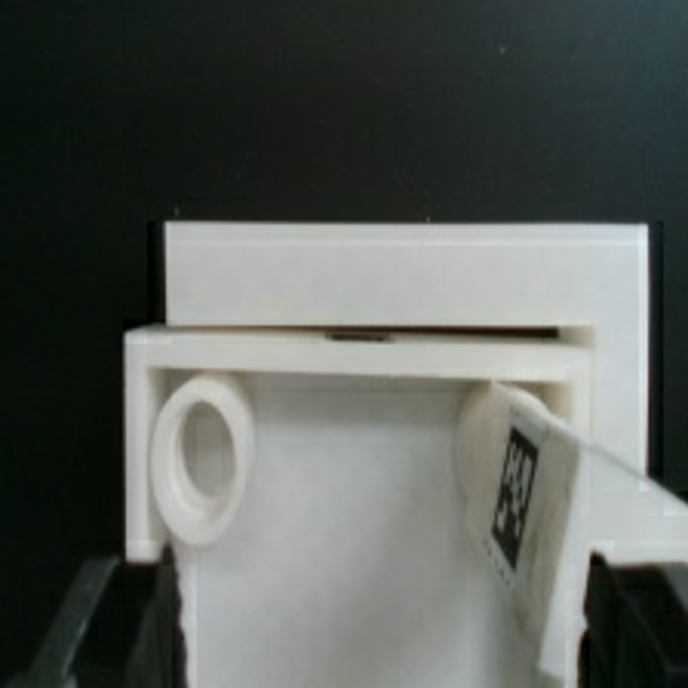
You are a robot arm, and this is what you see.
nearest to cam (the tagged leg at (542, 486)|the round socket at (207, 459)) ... The tagged leg
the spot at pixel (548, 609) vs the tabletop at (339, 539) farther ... The tabletop at (339, 539)
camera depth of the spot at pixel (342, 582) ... 20.3 cm
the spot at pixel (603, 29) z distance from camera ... 20.1 cm
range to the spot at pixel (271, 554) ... 20.1 cm
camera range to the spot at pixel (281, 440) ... 19.9 cm
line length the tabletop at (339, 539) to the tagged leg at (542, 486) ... 9.7 cm
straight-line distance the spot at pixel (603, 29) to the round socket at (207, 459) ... 19.1 cm
